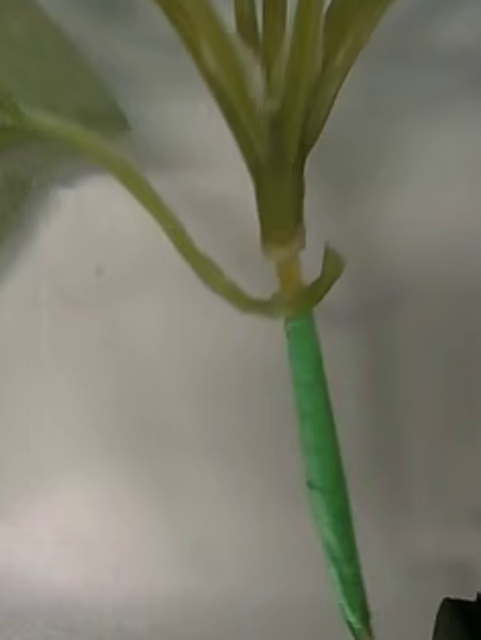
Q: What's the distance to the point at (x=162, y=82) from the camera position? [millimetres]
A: 98 millimetres
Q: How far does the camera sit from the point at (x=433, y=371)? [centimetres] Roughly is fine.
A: 12 centimetres
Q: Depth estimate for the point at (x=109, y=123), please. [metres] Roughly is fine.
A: 0.10 metres
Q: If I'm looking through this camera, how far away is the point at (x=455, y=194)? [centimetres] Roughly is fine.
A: 11 centimetres
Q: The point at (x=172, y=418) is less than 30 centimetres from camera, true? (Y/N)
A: Y
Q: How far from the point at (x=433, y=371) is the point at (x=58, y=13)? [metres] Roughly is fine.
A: 0.07 metres
